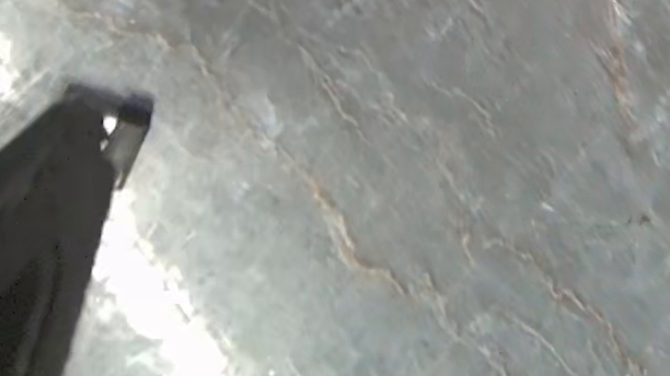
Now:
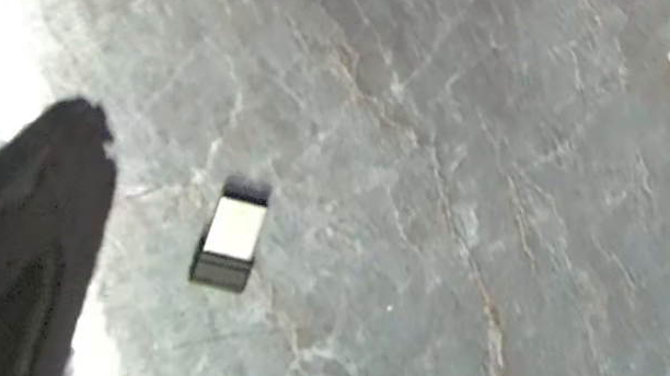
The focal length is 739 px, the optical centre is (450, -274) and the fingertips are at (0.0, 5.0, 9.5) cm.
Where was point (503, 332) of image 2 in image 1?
[343, 212]
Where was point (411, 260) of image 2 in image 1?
[201, 175]
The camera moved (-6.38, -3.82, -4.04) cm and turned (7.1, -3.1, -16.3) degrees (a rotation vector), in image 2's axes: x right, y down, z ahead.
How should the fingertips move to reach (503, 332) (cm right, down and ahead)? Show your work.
Match in image 1: (343, 212)
Lens distortion: small
Without the rotation = (343, 212) rotated by (-7.1, 3.1, 16.3) degrees = (219, 297)
Disparity in x = 219 - 503 = -284 px
Pixels from centre = 219 - 450 = -231 px
Depth = (focal length · move right - pixels from centre · move ahead) / disparity = (739 · (-6.38) - (-231) · (-4.04)) / (-284) = (-4714.82 - 933.24) / (-284) = -5648.06 / (-284) = 19.9 cm
Right of the camera ≈ 1.4 cm
Down from the camera ≈ 15.3 cm
Offset = (right, down, depth) - fingertips = (1.4, 15.3, 19.9) - (0.0, 5.0, 9.5) = (1.4, 10.3, 10.4) cm
Is that point where the fingertips would close? no
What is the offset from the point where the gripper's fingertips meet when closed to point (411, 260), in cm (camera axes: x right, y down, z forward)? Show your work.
Match in image 1: (201, 175)
Lens distortion: small
Without the rotation = (201, 175) rotated by (-7.1, 3.1, 16.3) degrees = (91, 207)
Disparity in x = 91 - 411 = -320 px
Pixels from centre = 91 - 450 = -359 px
Depth = (focal length · move right - pixels from centre · move ahead) / disparity = (739 · (-6.38) - (-359) · (-4.04)) / (-320) = (-4714.82 - 1450.36) / (-320) = -6165.18 / (-320) = 19.3 cm
Right of the camera ≈ -1.0 cm
Down from the camera ≈ 13.1 cm
Offset = (right, down, depth) - fingertips = (-1.0, 13.1, 19.3) - (0.0, 5.0, 9.5) = (-1.0, 8.1, 9.8) cm
Is that point where the fingertips would close? no
